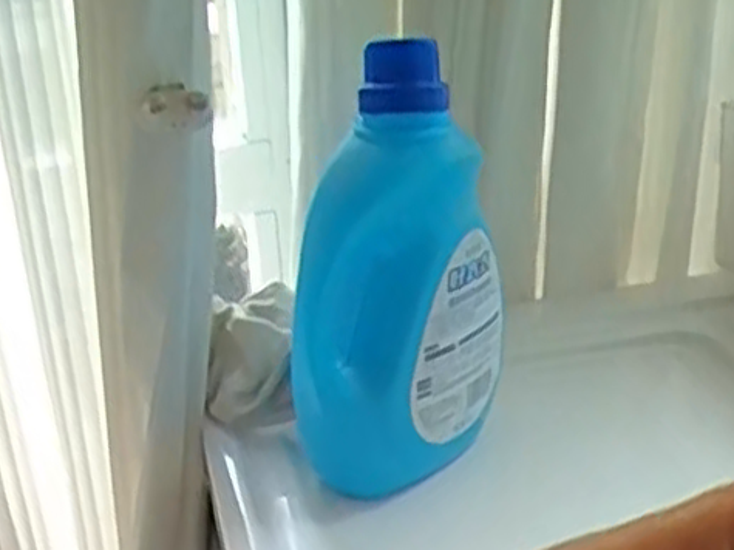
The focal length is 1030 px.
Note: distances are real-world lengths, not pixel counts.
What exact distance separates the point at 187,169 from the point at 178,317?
0.106 m

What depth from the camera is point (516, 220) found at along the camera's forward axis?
0.912 metres

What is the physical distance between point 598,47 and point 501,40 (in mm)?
102

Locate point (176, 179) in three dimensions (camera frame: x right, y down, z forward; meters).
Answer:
(-0.121, -0.060, 0.660)

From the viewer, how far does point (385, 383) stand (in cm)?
67.0

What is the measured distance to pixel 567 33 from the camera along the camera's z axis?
0.850 meters

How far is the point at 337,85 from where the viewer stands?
78.4cm

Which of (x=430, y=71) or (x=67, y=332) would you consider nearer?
(x=430, y=71)

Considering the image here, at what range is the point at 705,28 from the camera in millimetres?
862

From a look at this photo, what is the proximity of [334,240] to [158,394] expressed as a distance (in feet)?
0.709

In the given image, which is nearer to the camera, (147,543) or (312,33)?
(312,33)

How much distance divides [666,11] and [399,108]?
333mm

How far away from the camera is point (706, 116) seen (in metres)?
0.904

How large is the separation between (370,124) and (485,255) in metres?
0.120

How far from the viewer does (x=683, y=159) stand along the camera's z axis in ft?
3.029

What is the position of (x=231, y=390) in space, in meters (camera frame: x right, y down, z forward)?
(-0.100, 0.085, 0.763)

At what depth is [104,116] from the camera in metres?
0.659

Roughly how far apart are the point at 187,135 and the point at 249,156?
1.062ft

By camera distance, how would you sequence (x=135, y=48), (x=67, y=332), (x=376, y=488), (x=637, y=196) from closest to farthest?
1. (x=135, y=48)
2. (x=376, y=488)
3. (x=67, y=332)
4. (x=637, y=196)

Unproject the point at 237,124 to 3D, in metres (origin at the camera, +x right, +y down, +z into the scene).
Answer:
(-0.118, -0.137, 0.943)

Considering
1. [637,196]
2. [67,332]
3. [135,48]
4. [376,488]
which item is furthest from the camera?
[637,196]

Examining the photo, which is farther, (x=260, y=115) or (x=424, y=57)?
(x=260, y=115)

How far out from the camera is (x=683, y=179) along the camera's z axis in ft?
3.065
